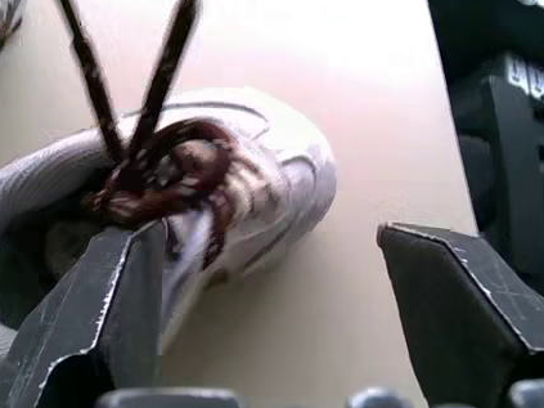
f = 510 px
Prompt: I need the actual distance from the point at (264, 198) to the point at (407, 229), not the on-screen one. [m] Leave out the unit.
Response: 0.07

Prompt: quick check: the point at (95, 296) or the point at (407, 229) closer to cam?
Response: point at (95, 296)

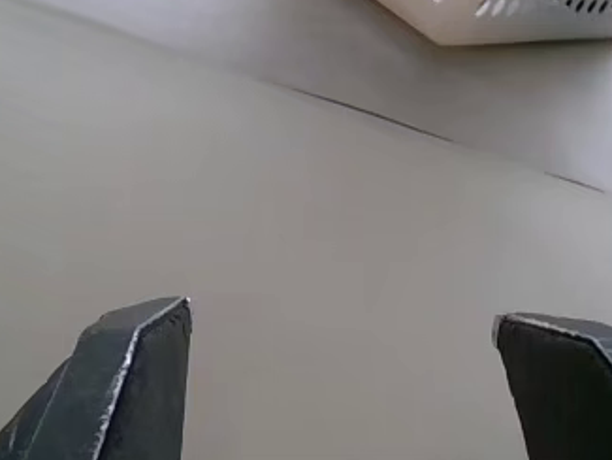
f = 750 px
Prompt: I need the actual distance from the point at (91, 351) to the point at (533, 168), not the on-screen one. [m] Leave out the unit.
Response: 0.25

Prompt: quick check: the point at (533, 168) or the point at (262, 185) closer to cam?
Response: point at (262, 185)

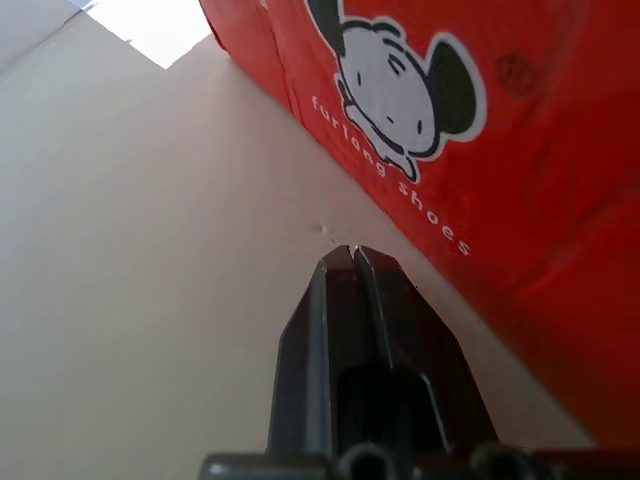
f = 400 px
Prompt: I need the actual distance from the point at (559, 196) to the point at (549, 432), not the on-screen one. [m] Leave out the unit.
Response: 0.06

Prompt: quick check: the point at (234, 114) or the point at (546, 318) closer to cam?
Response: point at (546, 318)

